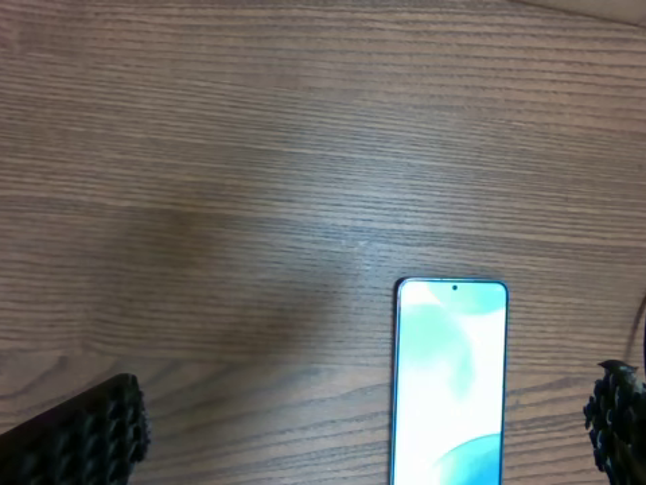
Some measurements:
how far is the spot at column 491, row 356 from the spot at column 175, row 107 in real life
25.1 centimetres
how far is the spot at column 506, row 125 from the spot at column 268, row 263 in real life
18.3 centimetres
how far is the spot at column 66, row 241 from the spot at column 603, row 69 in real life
36.8 centimetres
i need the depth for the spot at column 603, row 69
29.3 centimetres
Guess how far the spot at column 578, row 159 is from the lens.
29.2 centimetres
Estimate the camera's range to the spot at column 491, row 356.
27.7 centimetres
